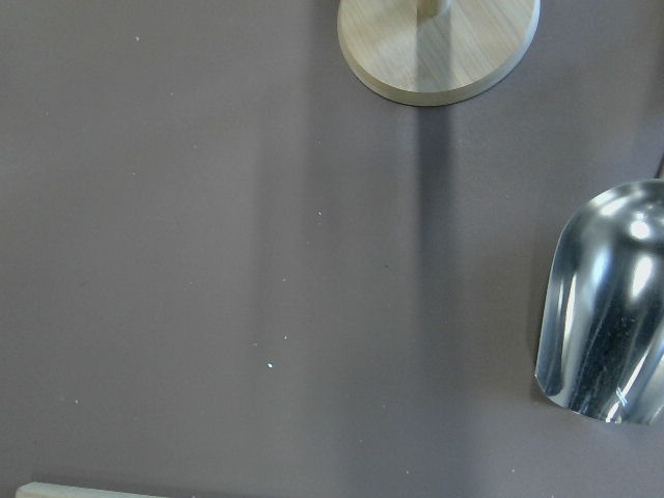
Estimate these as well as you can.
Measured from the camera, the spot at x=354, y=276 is 35.2 centimetres away.
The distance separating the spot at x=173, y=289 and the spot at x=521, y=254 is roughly 26.3 centimetres.
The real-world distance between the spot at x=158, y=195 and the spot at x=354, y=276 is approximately 18.0 centimetres.
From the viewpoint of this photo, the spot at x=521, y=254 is 32.9 centimetres away.
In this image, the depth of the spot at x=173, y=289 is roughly 38.2 centimetres.
